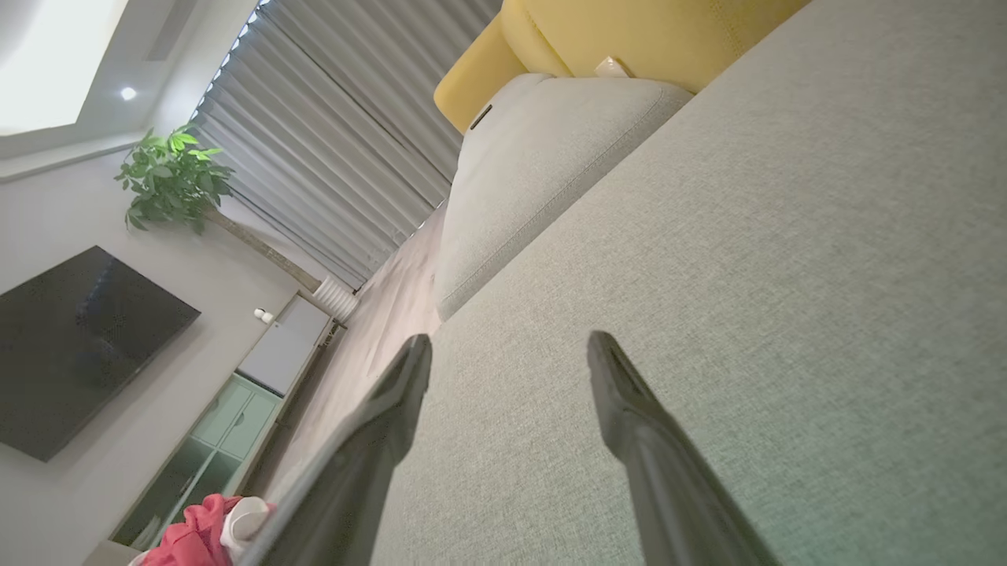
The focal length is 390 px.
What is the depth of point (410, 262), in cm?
309.9
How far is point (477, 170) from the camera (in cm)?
104.4
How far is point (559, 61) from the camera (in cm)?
143.6
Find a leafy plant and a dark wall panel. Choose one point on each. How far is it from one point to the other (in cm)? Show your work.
Leafy plant: at (169, 177), depth: about 276.5 cm
Dark wall panel: at (78, 338), depth: about 197.9 cm
Offset across the image: about 115.6 cm
Depth offset = 276.5 - 197.9 = 78.6 cm
Total distance = sqrt(offset across the image^2 + depth offset^2) = sqrt(115.6^2 + 78.6^2) = 139.8 cm
